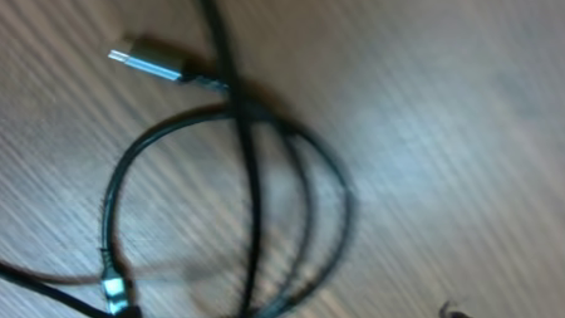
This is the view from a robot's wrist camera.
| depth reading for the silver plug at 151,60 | 0.172 meters |
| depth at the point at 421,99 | 0.178 meters |
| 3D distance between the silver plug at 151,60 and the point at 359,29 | 0.086 meters |
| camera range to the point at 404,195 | 0.191 meters |
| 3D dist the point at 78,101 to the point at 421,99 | 0.147 meters |
